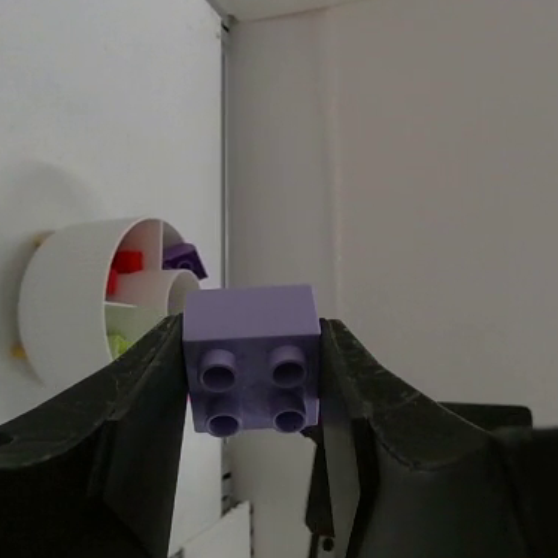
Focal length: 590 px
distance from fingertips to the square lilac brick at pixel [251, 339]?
1.7 cm
